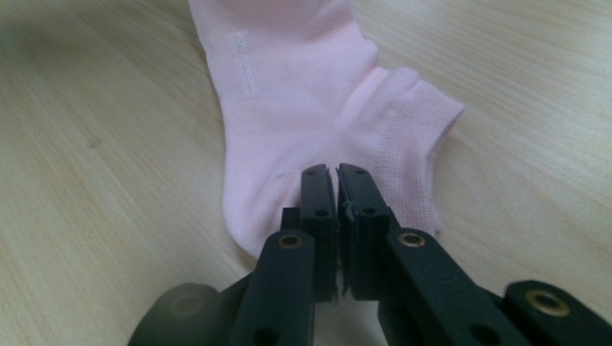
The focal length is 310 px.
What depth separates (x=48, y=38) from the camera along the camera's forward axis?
0.583 feet

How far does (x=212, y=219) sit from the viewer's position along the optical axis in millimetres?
115

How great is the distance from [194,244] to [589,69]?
20.5 cm

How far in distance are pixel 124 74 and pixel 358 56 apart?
0.390ft

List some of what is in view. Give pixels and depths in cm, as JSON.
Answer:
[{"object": "sock", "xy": [311, 108], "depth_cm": 12.8}]

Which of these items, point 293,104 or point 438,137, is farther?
point 293,104

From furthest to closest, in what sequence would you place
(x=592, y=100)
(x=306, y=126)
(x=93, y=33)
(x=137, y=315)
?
(x=93, y=33) > (x=592, y=100) > (x=306, y=126) > (x=137, y=315)

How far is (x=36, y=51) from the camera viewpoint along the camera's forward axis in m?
0.17

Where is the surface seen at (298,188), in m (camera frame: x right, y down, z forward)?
(-0.002, 0.005, 0.100)

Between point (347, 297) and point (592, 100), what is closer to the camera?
point (347, 297)

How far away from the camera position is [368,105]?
121 millimetres

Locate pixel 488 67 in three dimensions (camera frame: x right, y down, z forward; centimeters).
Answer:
(9.4, -5.4, 16.0)

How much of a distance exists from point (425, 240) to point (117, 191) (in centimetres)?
11.5

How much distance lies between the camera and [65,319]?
9.8 cm

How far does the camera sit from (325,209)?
7.4 cm

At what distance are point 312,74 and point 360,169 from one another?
7.2cm

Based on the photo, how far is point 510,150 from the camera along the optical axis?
13.1 centimetres

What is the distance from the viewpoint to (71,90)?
0.15m
